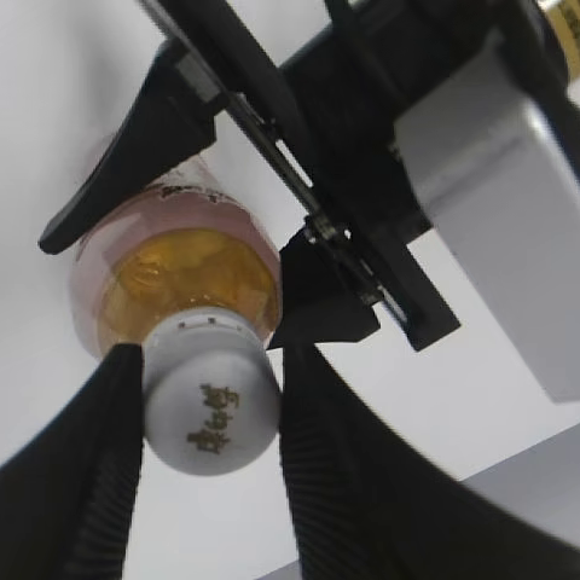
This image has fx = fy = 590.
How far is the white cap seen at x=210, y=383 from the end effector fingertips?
The gap is 1.3 cm.
